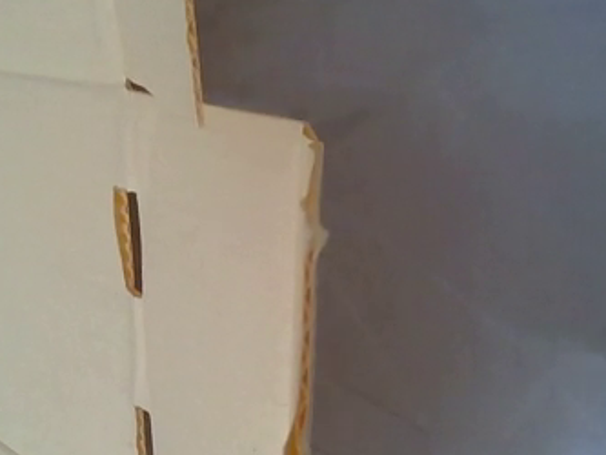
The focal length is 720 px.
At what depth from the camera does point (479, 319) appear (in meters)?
0.121

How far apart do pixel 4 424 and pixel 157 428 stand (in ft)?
0.215

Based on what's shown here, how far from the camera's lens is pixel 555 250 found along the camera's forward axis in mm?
112

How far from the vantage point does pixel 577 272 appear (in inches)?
4.37

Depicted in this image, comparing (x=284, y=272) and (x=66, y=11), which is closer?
(x=284, y=272)

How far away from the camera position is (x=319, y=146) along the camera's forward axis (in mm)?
124

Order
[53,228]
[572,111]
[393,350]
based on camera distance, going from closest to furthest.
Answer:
[572,111]
[393,350]
[53,228]

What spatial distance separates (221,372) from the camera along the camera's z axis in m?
0.139

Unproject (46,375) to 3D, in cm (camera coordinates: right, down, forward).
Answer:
(-6.5, 3.7, 17.6)

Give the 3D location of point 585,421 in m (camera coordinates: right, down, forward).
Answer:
(0.046, 0.032, 0.114)

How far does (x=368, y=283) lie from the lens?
13.1cm

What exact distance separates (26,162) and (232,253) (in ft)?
0.205

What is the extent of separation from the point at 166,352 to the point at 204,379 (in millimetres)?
11

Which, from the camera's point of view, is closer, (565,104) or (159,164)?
(565,104)

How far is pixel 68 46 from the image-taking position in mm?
149

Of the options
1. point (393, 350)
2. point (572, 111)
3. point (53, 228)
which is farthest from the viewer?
point (53, 228)

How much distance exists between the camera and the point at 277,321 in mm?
129

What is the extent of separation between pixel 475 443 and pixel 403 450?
0.015 m

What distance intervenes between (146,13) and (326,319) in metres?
0.067

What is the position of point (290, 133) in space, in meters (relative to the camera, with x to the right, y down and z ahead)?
(-0.002, -0.016, 0.123)

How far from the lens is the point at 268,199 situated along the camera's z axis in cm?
12.6

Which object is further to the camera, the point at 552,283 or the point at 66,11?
the point at 66,11

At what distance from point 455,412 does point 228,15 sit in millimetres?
84
